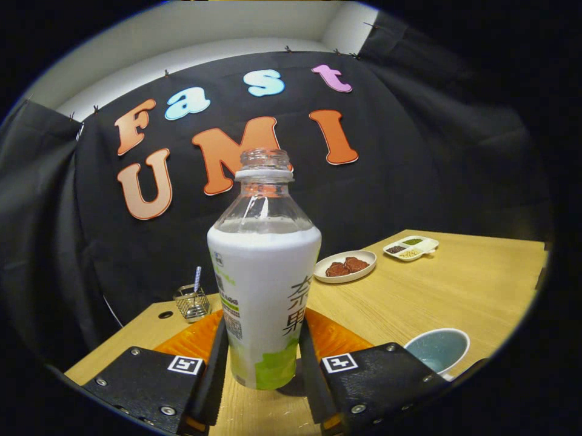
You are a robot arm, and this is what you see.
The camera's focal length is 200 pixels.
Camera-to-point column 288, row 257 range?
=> ~8.4 cm
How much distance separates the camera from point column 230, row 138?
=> ~68.1 cm
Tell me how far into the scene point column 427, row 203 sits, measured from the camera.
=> ~84.4 cm
